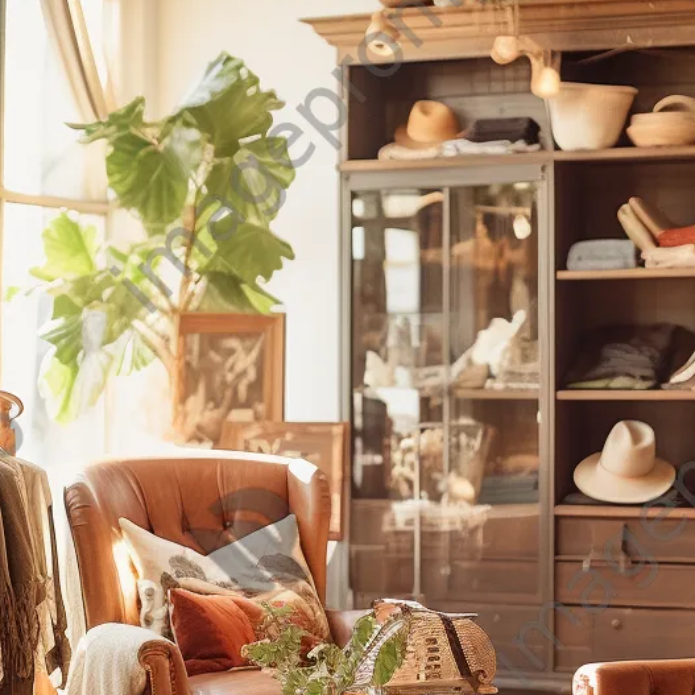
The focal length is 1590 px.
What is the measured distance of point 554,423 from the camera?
5.28 metres

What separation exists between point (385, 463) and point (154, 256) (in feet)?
3.46

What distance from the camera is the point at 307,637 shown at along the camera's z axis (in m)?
4.00

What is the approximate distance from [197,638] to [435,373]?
5.87 ft

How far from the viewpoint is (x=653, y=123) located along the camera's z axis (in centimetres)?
524

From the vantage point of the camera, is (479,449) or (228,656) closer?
(228,656)

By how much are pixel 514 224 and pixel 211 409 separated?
1.19m

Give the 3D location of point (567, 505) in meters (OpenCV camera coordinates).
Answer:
(0.73, 0.53, 5.27)

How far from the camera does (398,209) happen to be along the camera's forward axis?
5500 mm

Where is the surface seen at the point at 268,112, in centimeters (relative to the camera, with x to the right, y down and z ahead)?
(-27, -79, 548)

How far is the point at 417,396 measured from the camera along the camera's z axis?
17.9 feet

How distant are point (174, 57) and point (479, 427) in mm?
2003

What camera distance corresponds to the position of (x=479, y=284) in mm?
5389

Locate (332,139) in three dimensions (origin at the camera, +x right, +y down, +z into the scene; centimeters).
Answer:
(-5, -76, 592)

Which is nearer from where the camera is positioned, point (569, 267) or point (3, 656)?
point (3, 656)

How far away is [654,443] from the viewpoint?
539cm

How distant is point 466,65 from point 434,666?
10.8 ft

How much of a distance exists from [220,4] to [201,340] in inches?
60.2

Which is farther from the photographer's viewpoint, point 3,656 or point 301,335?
point 301,335

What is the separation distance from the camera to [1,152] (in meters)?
5.56

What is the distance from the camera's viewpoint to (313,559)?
14.2 feet
